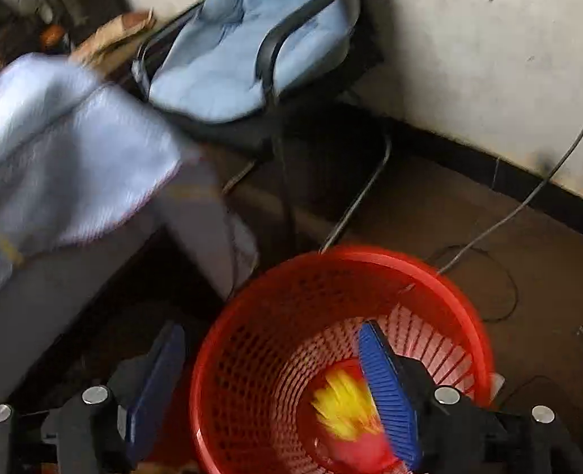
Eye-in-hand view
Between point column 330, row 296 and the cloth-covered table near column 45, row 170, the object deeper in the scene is point column 330, row 296.
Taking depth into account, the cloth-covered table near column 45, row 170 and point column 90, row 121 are 34 millimeters apart.
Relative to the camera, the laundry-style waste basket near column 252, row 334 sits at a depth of 282 millimeters.
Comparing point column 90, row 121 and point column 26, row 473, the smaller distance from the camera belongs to point column 26, row 473.
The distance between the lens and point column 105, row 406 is 66 millimeters.
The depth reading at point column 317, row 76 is 637 millimeters.
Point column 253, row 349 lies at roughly 288 millimeters from the camera.
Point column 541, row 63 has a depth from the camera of 537 millimeters.
